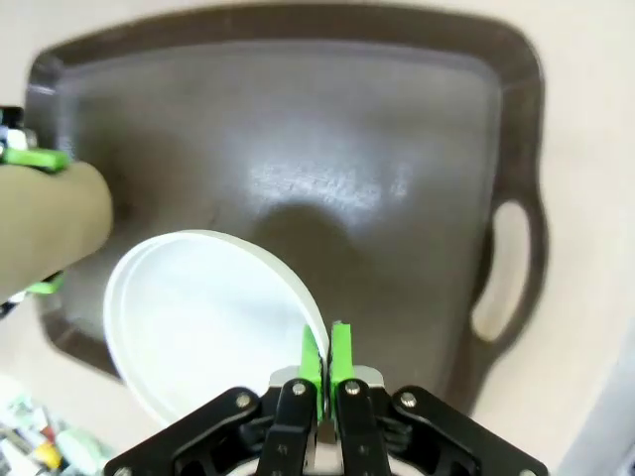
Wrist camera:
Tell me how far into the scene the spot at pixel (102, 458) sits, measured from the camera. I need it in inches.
22.6 inches
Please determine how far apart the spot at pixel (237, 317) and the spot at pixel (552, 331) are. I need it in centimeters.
20.6 centimeters
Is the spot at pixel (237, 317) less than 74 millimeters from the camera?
no
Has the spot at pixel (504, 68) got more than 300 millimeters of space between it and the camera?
no
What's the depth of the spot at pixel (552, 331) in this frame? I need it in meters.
0.209 meters
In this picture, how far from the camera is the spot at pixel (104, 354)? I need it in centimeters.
28.1 centimeters
